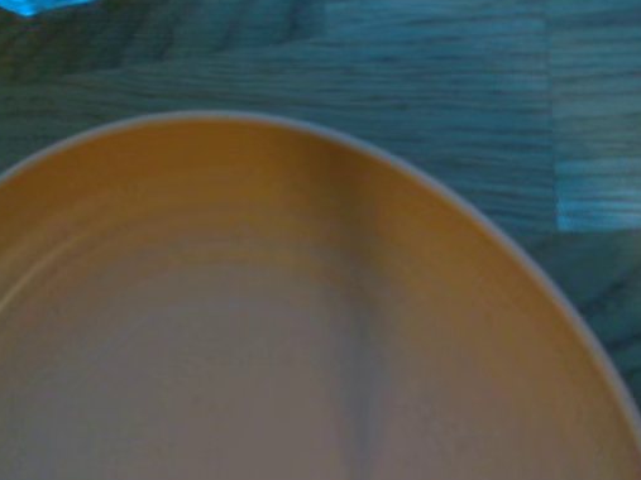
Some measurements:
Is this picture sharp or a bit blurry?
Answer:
It's rather blurry, with soft edges and little fine detail.
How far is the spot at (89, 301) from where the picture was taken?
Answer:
18.9 cm
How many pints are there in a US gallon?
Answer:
There are eight pints in a US gallon.
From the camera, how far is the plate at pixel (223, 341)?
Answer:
17.7 cm
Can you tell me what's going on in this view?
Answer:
A large, round, orange-brown dish with a pale rim fills most of the view, cut off by the edges of the photo. It rests on a wood-grain surface that looks bluish-green, and a bit of something bright blue peeks in at the top left corner.
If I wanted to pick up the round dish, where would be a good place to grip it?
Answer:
By its rim, keeping it level.
